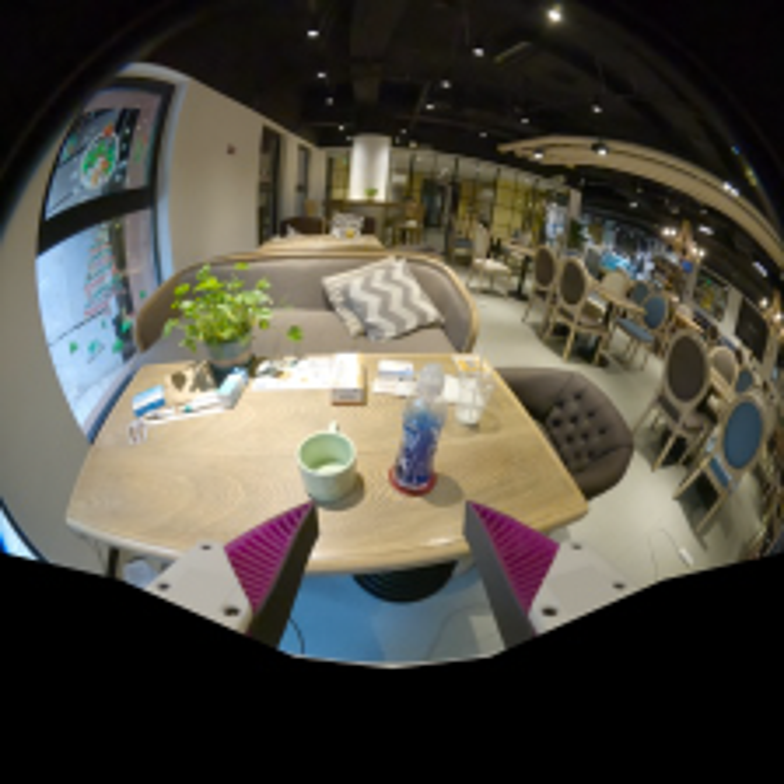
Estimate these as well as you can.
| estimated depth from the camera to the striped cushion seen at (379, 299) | 150 cm |
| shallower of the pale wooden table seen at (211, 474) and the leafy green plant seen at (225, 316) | the pale wooden table |
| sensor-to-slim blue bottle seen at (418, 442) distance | 47 cm |
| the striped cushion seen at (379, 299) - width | 35 cm |
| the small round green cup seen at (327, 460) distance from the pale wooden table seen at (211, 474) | 24 cm |
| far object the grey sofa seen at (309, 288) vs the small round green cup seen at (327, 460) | the grey sofa |
